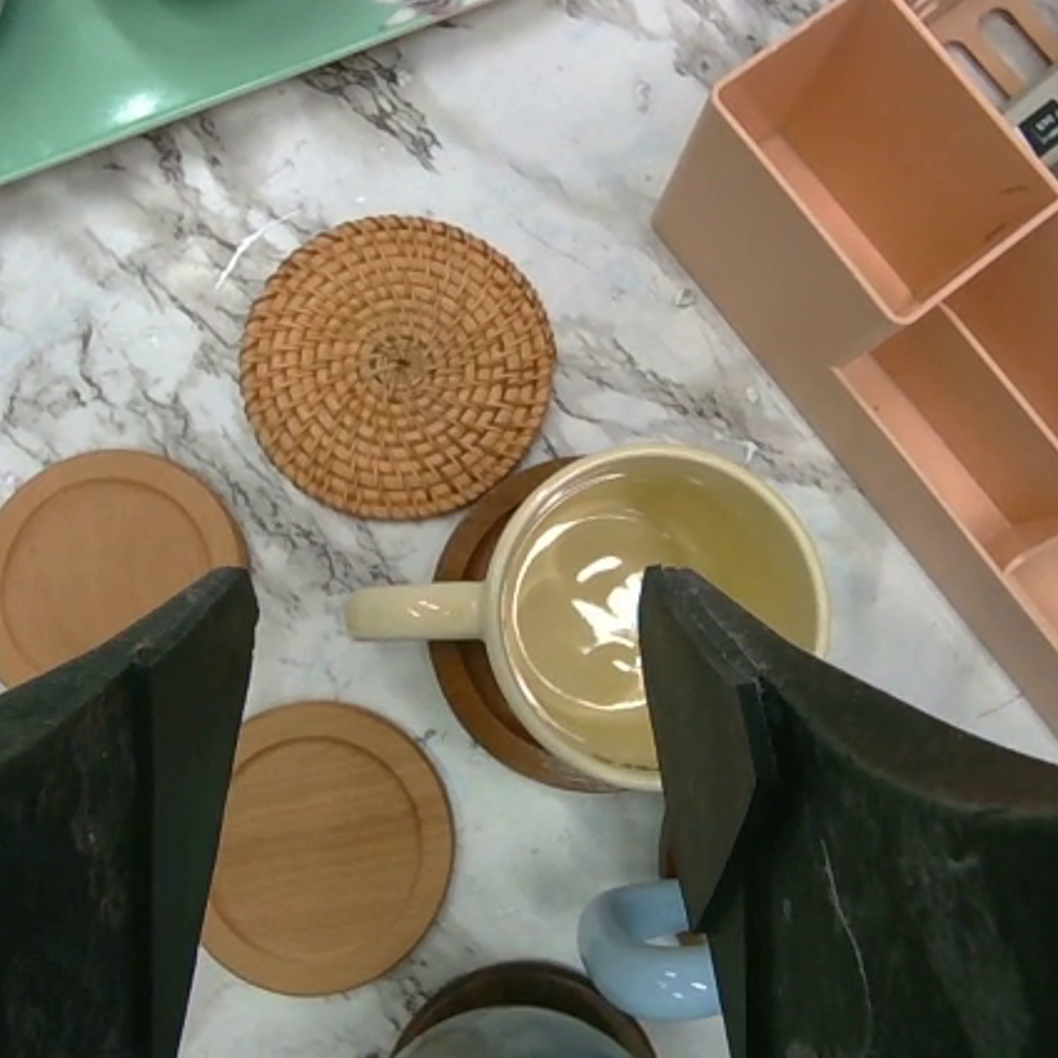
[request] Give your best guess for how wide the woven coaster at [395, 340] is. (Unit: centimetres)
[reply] 10.5 centimetres
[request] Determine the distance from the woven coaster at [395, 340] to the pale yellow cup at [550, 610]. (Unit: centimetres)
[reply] 10.5 centimetres
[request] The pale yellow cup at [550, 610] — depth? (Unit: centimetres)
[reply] 31.7 centimetres
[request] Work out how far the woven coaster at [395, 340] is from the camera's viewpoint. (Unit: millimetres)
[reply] 338 millimetres
